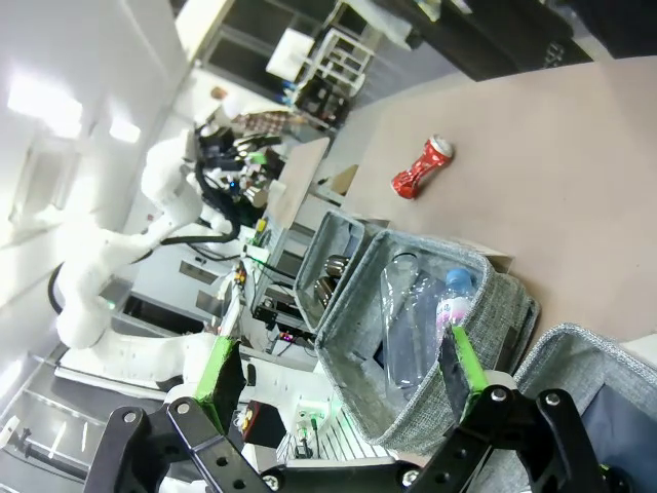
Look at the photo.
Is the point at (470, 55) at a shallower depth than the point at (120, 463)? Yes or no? No
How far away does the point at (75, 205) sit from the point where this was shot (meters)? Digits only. 3.12
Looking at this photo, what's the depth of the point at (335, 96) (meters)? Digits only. 4.62
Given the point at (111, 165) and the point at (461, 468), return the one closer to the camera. point at (461, 468)
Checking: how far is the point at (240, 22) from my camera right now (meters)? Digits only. 4.52
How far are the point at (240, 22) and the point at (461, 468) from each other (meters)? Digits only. 5.71
